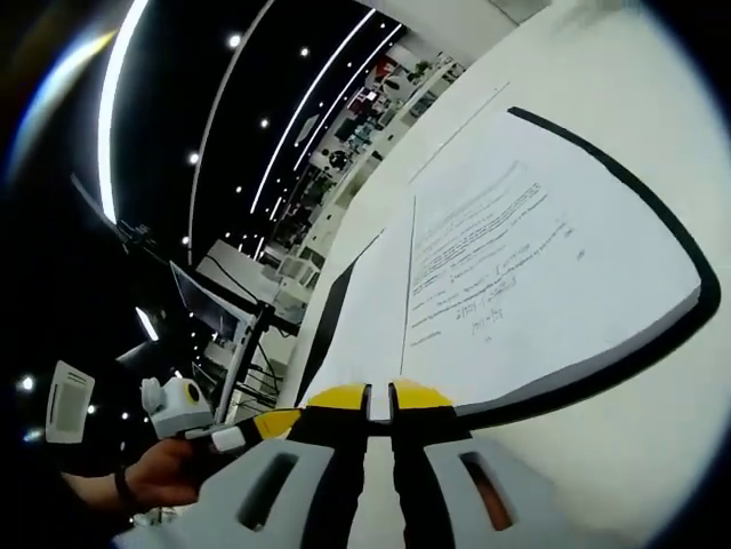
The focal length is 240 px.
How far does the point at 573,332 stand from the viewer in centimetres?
7.5

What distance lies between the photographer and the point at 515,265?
0.124 metres

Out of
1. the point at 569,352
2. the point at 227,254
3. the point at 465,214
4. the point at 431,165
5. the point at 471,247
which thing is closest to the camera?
the point at 569,352

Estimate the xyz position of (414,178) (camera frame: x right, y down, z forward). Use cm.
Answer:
(7.5, -19.3, 43.0)

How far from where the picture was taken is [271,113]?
3.472 m

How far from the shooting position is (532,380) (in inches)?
3.23

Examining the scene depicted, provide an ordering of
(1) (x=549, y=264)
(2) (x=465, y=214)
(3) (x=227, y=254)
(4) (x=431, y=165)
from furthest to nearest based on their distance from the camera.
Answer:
(3) (x=227, y=254) → (4) (x=431, y=165) → (2) (x=465, y=214) → (1) (x=549, y=264)

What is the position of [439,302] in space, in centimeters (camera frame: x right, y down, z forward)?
(4.7, 1.7, 17.3)

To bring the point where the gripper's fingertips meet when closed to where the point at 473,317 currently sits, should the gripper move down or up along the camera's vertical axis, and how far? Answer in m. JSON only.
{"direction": "up", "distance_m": 0.039}

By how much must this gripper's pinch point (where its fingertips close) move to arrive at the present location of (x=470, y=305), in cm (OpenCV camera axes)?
(5.6, -4.5, 1.8)

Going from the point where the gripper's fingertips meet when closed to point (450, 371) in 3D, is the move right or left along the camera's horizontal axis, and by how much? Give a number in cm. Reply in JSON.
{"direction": "right", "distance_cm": 4.0}

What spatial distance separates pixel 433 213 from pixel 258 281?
4.486m

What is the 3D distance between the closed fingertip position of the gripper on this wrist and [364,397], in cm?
3.9

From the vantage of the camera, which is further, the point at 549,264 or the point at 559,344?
the point at 549,264

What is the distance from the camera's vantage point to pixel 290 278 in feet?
11.248

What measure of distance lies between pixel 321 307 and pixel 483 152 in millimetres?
443

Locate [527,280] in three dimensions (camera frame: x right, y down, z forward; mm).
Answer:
(82, 0, 112)

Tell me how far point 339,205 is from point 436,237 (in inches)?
108.05

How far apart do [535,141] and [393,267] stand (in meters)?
0.206

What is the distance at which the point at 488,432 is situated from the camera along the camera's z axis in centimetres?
9.5

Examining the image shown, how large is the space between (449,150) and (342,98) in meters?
6.597

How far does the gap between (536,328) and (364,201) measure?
0.749m

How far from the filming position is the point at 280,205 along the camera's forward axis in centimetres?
526.4

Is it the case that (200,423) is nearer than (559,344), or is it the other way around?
(559,344)

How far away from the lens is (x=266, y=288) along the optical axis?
4.123 meters

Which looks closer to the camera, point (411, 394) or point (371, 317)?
point (411, 394)

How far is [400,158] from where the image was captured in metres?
0.658
